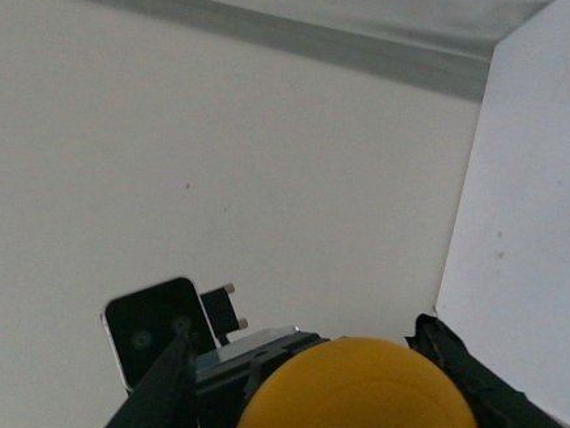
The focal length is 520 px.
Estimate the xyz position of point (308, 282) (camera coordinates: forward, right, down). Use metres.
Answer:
(0.826, 0.036, 0.108)

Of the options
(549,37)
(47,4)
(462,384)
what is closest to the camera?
(462,384)

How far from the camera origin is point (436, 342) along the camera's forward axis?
0.324ft

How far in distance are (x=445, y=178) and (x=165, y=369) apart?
0.810m

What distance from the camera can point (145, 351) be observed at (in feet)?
0.620

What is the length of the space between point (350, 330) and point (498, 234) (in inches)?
10.75

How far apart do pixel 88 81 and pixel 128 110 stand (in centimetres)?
7.8

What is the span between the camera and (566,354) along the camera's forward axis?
0.509 m

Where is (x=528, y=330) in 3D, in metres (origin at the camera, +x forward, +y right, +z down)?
(0.579, 0.262, 0.126)

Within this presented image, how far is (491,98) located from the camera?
81.3cm

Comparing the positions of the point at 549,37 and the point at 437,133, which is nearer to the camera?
the point at 549,37

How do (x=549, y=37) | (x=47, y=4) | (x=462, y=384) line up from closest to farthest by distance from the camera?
(x=462, y=384) → (x=549, y=37) → (x=47, y=4)

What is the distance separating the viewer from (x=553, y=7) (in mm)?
690

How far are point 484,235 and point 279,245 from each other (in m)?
0.295

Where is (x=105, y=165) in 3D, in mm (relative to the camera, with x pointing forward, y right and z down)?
(796, -283, -77)

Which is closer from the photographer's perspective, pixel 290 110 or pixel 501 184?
pixel 501 184

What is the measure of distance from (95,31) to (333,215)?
1.542 ft

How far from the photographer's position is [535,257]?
0.601 m

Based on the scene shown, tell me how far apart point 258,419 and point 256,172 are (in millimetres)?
750

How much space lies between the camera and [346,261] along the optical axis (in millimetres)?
831

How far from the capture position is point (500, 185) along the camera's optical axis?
2.353ft

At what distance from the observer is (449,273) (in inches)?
32.09
